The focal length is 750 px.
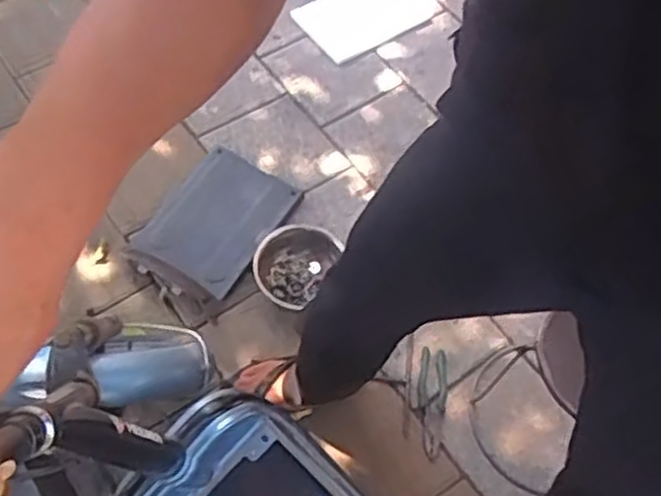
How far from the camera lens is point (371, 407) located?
1359 mm

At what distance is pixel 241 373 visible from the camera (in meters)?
1.337

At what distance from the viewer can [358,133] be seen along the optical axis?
1.683 m

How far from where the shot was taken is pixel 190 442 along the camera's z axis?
37.92 inches

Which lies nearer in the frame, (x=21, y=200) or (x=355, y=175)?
(x=21, y=200)

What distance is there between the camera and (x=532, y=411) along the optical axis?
137.1 centimetres

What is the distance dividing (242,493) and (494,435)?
0.532 meters

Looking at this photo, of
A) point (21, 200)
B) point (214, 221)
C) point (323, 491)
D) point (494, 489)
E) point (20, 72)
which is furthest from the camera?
point (20, 72)

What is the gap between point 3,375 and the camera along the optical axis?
1.179ft

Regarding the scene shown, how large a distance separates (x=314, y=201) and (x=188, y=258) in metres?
0.300

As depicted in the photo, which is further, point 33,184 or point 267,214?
point 267,214

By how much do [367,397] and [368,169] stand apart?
51.1cm

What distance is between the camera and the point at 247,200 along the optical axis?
152.7cm

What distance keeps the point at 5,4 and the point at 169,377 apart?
3.855ft

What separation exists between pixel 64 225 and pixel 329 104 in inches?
54.12

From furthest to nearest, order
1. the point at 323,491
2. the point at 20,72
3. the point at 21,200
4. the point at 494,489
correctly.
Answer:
the point at 20,72, the point at 494,489, the point at 323,491, the point at 21,200

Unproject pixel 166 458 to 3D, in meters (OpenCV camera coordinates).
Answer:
(-0.199, 0.256, 0.909)

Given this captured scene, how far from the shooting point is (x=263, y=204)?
1.536 metres

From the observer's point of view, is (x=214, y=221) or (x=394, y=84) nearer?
(x=214, y=221)

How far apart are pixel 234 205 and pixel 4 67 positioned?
2.136 ft

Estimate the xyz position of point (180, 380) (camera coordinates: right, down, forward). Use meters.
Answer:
(-0.216, 0.191, 1.075)

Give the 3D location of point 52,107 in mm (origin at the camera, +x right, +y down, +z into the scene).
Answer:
(-141, -71, 377)

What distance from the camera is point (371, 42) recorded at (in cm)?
179.5
